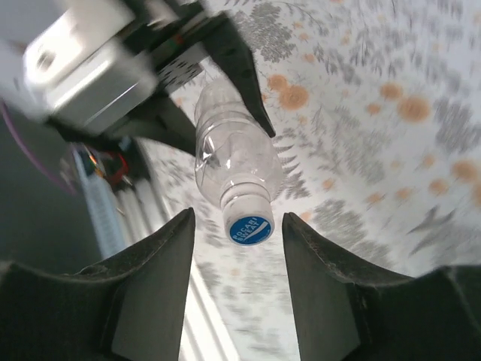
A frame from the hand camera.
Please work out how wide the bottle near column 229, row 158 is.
6 cm
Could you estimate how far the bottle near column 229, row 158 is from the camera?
20 cm
